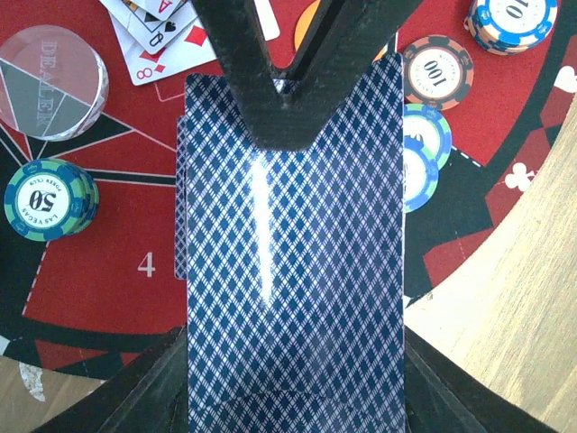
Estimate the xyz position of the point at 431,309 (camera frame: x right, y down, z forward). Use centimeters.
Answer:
(7.7, 4.8, 18.7)

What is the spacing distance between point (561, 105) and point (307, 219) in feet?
0.612

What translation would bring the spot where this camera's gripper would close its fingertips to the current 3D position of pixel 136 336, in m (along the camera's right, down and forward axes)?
(-0.081, 0.028, 0.092)

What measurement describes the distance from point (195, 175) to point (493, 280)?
175 mm

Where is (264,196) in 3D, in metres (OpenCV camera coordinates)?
(-0.005, -0.006, 0.084)

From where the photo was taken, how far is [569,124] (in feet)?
0.621

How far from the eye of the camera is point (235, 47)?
0.201 feet

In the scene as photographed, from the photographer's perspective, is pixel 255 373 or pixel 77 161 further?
pixel 77 161

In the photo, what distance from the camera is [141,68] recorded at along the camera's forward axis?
192mm

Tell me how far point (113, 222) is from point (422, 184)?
16.4 centimetres

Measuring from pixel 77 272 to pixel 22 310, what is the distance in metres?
0.036

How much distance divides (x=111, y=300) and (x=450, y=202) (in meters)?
0.188

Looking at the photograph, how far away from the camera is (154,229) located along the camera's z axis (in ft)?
0.621

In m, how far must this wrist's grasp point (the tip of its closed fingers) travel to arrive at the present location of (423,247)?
0.117

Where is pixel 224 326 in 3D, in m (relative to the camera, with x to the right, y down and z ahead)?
(-0.015, 0.025, 0.083)

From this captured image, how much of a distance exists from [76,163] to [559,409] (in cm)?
28.9

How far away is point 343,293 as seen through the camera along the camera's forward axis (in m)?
0.084

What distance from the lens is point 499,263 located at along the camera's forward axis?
0.616 feet

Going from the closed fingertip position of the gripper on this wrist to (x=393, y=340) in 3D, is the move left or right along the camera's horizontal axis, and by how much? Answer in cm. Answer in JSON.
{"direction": "right", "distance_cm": 2.4}

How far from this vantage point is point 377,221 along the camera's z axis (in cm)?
8.3

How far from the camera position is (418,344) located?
7.7 cm

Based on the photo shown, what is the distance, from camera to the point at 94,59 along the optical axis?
0.186 metres

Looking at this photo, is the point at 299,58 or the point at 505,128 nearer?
the point at 299,58

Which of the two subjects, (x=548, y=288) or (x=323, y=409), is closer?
(x=323, y=409)

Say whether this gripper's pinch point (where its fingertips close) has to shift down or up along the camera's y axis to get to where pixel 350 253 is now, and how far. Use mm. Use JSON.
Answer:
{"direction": "up", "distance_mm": 26}
